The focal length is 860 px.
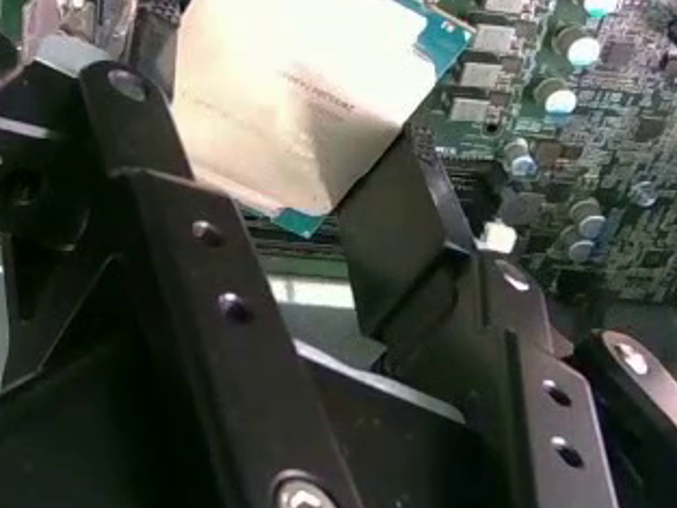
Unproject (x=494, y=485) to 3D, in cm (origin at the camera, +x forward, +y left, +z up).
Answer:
(9.0, -1.5, -2.2)

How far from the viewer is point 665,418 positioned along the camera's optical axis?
0.12 m

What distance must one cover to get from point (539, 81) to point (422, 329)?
0.404ft

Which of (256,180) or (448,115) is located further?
(448,115)

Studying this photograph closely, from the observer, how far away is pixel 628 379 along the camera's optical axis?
12.2 centimetres

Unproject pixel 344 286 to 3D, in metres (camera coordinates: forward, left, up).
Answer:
(0.271, -0.001, -0.010)

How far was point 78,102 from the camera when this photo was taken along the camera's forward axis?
10.7cm

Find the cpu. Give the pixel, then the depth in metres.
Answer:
[301,83], 0.146 metres

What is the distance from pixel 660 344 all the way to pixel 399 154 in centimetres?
15.8

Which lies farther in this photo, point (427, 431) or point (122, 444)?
point (427, 431)

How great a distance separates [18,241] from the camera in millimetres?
109

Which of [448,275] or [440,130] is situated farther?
[440,130]

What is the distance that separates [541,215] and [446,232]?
0.13 meters

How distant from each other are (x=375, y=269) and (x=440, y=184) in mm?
18

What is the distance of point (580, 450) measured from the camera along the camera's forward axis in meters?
0.10

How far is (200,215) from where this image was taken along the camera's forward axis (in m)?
0.09

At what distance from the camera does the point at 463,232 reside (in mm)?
140

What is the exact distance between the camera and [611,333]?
0.424 ft
